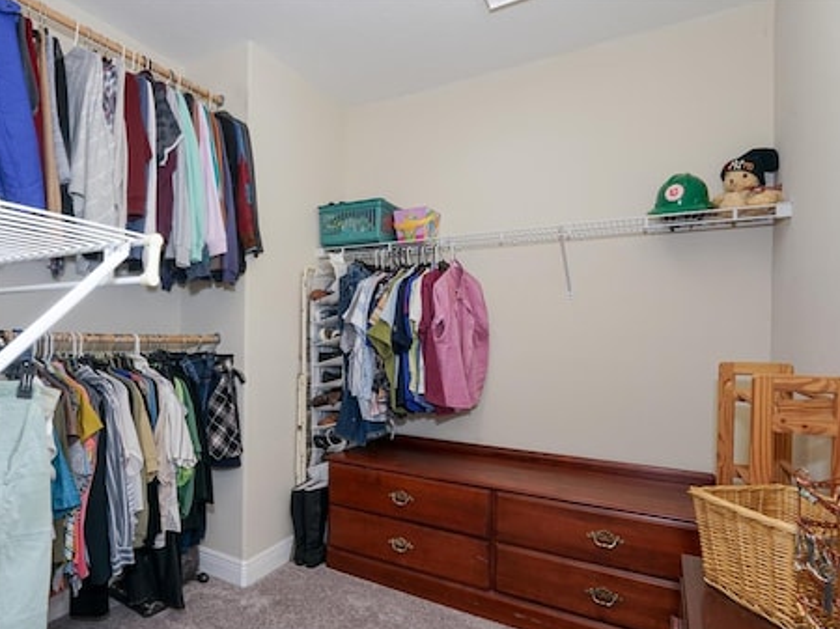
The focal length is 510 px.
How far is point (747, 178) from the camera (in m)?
1.924
